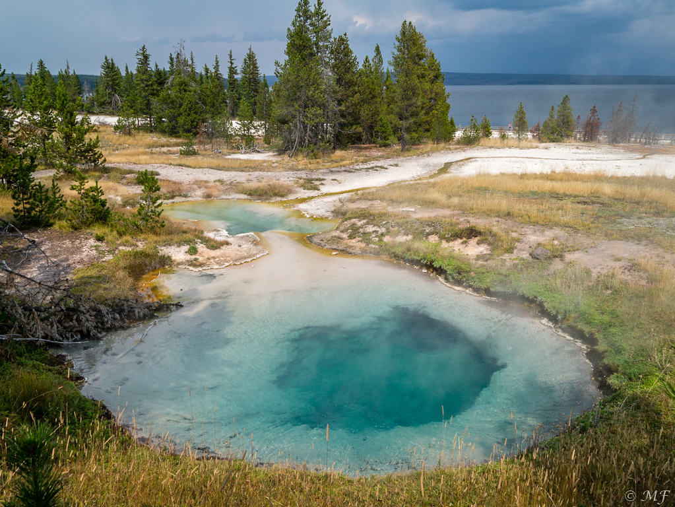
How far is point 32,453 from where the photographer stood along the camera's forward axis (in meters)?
2.14

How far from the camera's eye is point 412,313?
35.6 ft

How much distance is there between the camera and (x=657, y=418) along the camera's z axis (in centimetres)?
599

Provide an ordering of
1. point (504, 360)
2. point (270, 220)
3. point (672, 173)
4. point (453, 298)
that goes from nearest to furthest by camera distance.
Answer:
point (504, 360)
point (453, 298)
point (270, 220)
point (672, 173)

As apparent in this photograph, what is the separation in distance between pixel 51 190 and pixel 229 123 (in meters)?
28.1

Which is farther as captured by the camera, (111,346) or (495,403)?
(111,346)

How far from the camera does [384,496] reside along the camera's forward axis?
420 cm

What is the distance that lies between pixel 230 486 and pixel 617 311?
9094 mm

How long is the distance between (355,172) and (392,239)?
13542mm

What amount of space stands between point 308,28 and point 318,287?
92.5ft

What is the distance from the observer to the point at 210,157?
110 ft

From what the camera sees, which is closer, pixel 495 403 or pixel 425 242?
pixel 495 403

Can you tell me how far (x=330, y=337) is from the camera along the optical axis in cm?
980

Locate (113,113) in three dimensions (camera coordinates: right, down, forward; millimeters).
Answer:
(-32413, -20223, 62750)

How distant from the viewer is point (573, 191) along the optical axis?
19703 mm

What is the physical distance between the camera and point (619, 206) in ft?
55.6

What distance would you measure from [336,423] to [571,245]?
31.5 feet

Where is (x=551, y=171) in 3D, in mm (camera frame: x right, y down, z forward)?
(12272, -4663, 24781)

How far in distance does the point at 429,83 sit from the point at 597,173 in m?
19.8

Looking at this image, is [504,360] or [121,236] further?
[121,236]

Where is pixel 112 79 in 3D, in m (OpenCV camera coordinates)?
(-32.05, -24.77, 61.69)

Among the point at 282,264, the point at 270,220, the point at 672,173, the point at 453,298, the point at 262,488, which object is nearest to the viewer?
the point at 262,488

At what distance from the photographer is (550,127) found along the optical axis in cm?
5356
